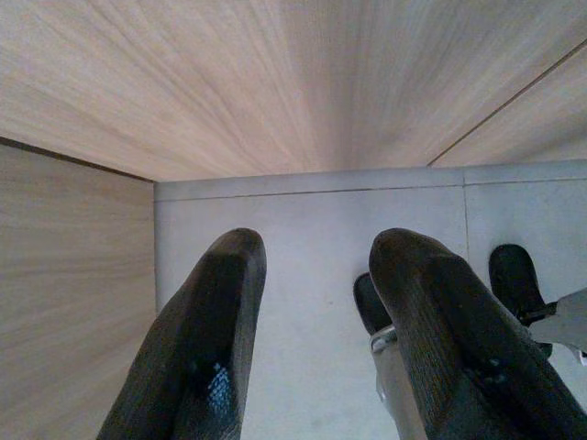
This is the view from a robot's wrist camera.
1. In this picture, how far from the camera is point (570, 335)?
451 millimetres
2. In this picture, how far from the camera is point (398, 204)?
683 millimetres
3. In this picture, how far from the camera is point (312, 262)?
696 millimetres
